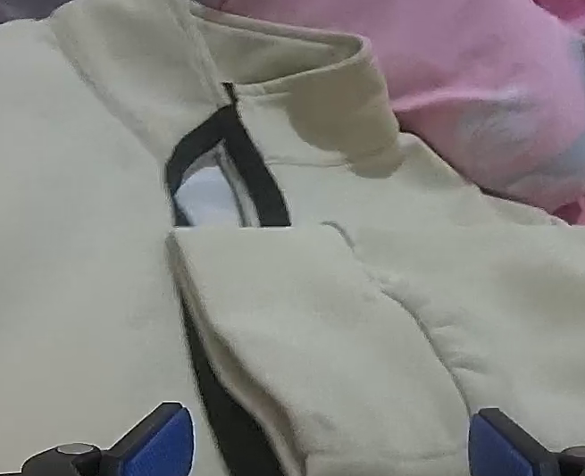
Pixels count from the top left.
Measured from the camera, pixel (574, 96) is 0.402 meters away.
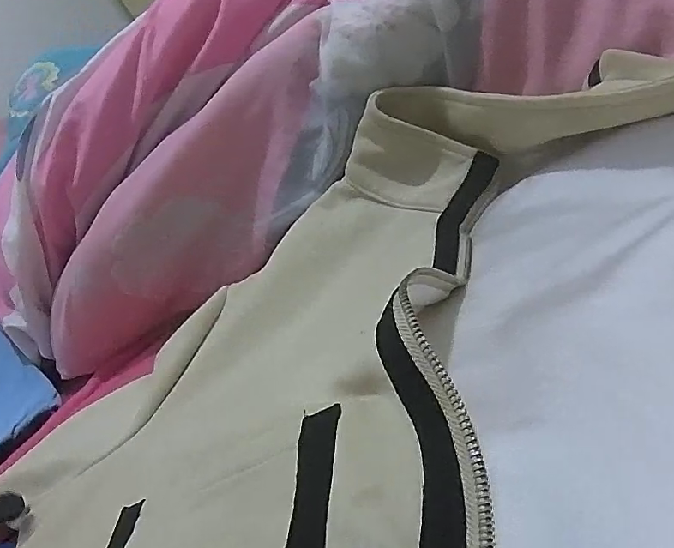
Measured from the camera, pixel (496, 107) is 0.365 meters away.
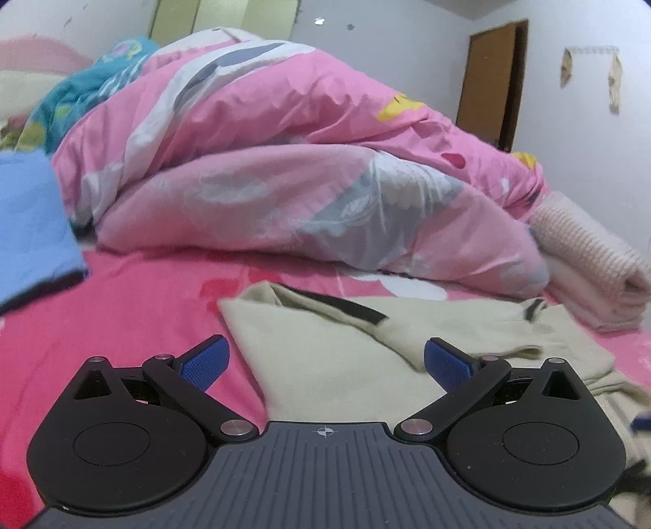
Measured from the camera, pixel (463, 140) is 0.534 meters away.
